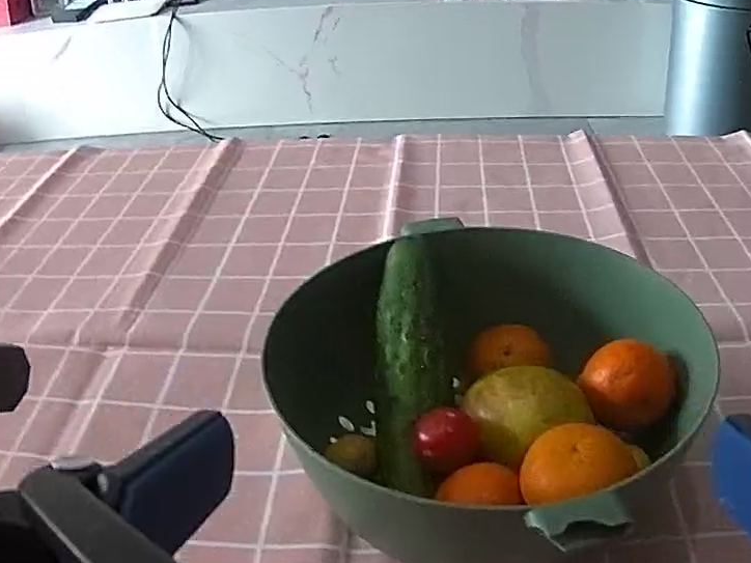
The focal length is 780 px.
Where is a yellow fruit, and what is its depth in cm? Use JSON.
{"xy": [524, 407], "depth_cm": 31.5}
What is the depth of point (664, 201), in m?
0.617
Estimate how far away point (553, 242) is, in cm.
40.3
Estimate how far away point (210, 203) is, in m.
0.617
